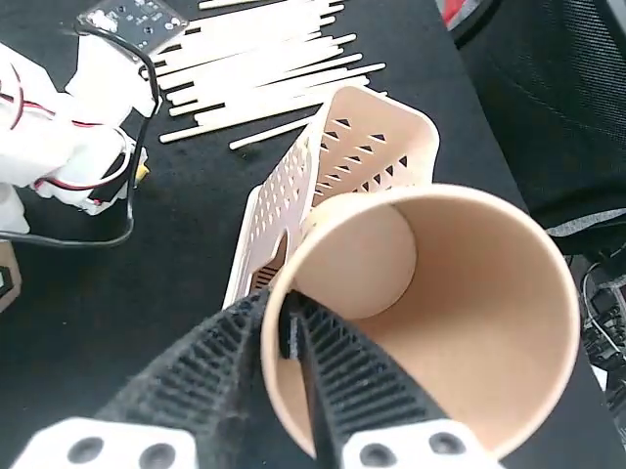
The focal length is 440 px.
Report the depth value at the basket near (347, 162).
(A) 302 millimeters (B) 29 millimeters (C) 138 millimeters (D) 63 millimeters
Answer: A
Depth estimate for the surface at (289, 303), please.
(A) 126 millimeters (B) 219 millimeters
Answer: A
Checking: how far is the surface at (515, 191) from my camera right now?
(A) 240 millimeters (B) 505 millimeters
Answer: B
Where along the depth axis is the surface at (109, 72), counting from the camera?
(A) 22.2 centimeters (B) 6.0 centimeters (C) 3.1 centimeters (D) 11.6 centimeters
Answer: A
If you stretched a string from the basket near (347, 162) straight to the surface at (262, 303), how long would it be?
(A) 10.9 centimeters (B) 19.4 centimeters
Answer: B
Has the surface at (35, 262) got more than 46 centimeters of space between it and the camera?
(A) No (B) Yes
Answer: A
